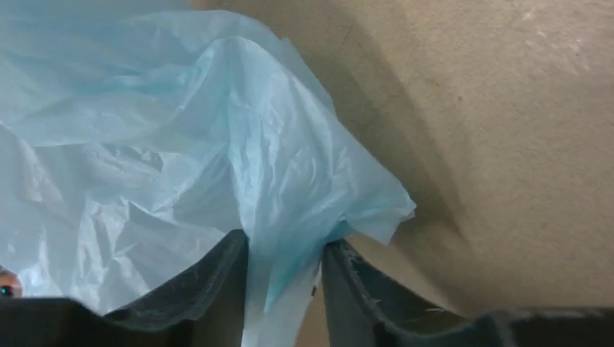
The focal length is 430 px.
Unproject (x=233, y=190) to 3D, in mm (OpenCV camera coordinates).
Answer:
(-27, 6, 157)

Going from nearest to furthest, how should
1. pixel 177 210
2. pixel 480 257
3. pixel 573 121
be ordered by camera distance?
pixel 573 121, pixel 480 257, pixel 177 210

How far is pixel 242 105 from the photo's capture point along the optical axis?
147 millimetres

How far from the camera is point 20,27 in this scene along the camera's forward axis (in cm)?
15.1

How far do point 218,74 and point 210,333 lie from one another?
0.10m

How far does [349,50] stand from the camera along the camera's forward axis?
13.9 centimetres

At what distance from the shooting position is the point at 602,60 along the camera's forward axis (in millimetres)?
80

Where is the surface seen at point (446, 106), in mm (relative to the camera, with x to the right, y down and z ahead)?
(37, -18, 113)

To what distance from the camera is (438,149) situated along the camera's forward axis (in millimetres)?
119

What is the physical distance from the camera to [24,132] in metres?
0.16

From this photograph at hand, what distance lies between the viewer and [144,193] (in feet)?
0.54

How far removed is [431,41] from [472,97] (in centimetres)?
1.9

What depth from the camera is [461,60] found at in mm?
105

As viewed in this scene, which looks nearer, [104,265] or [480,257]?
[480,257]

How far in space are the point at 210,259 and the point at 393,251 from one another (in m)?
0.07

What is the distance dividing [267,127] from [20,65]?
9.8 cm

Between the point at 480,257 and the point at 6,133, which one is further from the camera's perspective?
the point at 6,133

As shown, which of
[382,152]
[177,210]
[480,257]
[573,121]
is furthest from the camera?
[177,210]

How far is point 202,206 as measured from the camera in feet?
0.53

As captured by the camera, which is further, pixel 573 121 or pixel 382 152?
pixel 382 152

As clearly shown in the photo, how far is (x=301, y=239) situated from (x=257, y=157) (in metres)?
0.03

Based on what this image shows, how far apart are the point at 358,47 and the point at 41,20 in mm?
119

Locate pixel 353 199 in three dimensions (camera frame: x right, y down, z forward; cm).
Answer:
(1.4, 0.8, 12.6)
